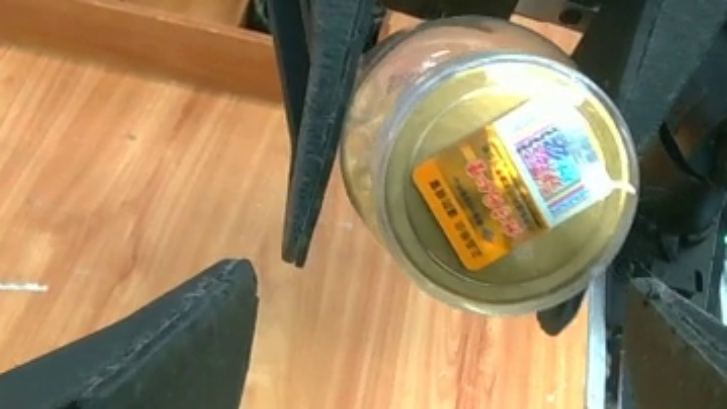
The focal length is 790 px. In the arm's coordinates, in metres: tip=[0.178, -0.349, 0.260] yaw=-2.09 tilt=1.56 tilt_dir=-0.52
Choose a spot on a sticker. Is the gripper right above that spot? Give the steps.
Sticker: pixel (529, 171)
Where the gripper would land: (435, 285)
Gap right in the picture ≈ 0.006 m
Gap up in the picture ≈ -0.006 m (measured parallel to the ground, though from here the point appears above the landing spot)
Picture right, in the arm's axes = (cos(yaw), sin(yaw)) = (cos(-2.09), sin(-2.09)) = (-0.496, -0.868)
Picture up, in the arm's axes = (-sin(yaw), cos(yaw)) = (0.868, -0.496)
Move = gap right × picture right + gap up × picture up = 0.006 × (-0.496, -0.868) + (-0.006) × (0.868, -0.496) = (-0.008, -0.002) m
Goal = tip + move = (0.178, -0.349) + (-0.008, -0.002) = (0.170, -0.351) m
Length of the move = √((-0.008)² + (-0.002)²) = 0.008 m
Lined up (within 0.02 m)? 0.008 < 0.02, so yes
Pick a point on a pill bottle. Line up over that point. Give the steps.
Pill bottle: pixel (489, 160)
Where the gripper would land: (435, 285)
Gap right in the picture ≈ -0.001 m
Gap up in the picture ≈ -0.005 m (measured parallel to the ground, though from here the point appears above the landing spot)
Picture right, in the arm's axes = (cos(yaw), sin(yaw)) = (cos(-2.09), sin(-2.09)) = (-0.496, -0.868)
Picture up, in the arm's axes = (-sin(yaw), cos(yaw)) = (0.868, -0.496)
Move = gap right × picture right + gap up × picture up = -0.001 × (-0.496, -0.868) + (-0.005) × (0.868, -0.496) = (-0.004, 0.003) m
Goal = tip + move = (0.178, -0.349) + (-0.004, 0.003) = (0.174, -0.346) m
Length of the move = √((-0.004)² + 0.003²) = 0.005 m
Lined up to begin with (within 0.02 m)? 0.005 < 0.02, so yes
